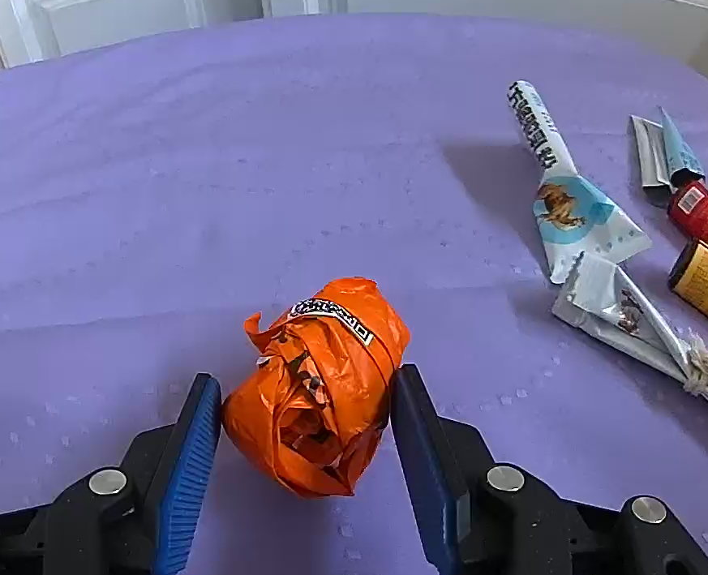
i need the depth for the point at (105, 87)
around 0.295 meters

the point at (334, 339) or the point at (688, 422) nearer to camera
the point at (334, 339)

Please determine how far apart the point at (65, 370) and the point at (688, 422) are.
around 0.218 meters

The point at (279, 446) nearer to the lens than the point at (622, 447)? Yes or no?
yes

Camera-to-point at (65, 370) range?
around 0.153 meters

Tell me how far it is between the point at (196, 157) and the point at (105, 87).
around 0.131 meters

